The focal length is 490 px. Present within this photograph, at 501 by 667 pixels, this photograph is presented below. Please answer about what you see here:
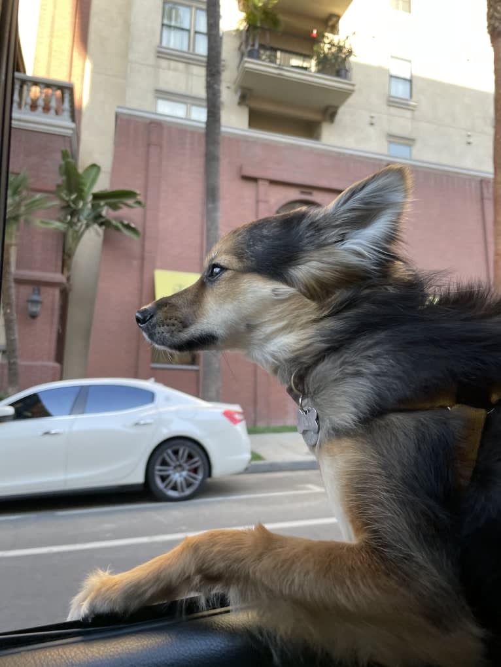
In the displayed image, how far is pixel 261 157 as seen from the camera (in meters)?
11.0

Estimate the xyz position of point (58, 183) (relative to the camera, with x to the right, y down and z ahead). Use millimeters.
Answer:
(-3988, -3125, 10281)

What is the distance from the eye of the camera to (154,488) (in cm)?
471

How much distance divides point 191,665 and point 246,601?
20 cm

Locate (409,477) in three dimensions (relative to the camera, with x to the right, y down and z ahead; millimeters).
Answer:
(373, 337, 1158)

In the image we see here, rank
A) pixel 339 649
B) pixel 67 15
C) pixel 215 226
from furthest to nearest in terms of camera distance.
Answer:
pixel 215 226, pixel 67 15, pixel 339 649

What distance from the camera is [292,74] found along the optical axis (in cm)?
1308

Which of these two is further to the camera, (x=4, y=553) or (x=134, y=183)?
(x=134, y=183)

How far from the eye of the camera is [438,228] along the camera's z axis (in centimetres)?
762

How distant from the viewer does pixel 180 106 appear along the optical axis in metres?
13.5

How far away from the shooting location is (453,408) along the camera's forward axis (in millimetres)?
1221

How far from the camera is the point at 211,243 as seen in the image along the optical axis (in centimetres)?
825

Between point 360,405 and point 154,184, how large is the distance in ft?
34.8

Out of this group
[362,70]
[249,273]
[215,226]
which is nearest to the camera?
[249,273]

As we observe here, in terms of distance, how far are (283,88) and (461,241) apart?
25.0 ft

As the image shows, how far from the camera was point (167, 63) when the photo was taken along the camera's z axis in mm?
13375

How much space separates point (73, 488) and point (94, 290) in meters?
8.17

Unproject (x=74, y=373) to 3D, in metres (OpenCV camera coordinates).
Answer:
(-3.89, 0.88, 10.96)

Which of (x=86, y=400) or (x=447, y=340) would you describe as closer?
(x=447, y=340)

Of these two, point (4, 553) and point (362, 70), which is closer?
point (4, 553)

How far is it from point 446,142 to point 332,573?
1070 centimetres

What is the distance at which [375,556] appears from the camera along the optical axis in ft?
3.57

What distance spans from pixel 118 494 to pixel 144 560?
7.80 feet
